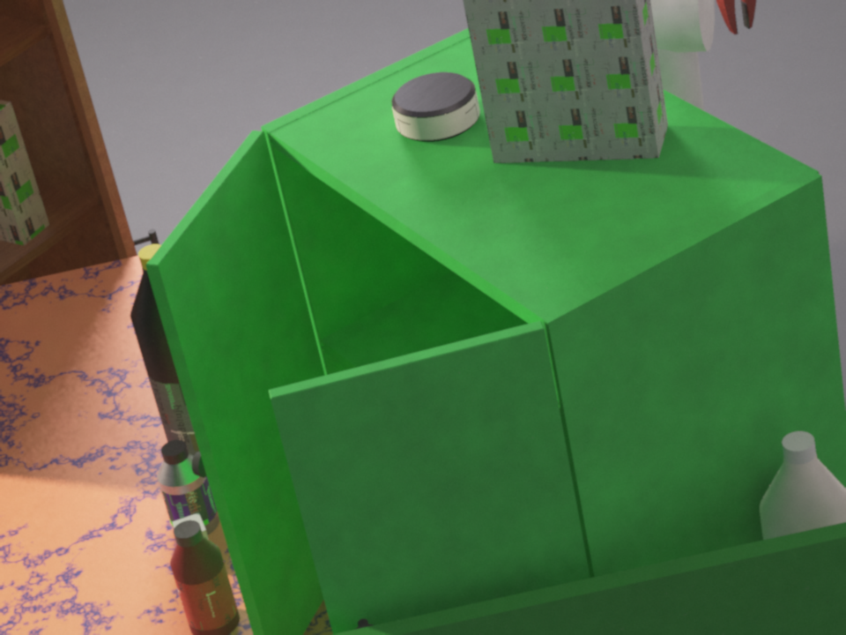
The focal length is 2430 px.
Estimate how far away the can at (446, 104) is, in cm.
240.1
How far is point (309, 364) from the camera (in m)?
2.616
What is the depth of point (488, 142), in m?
2.379
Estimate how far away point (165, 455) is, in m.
2.776
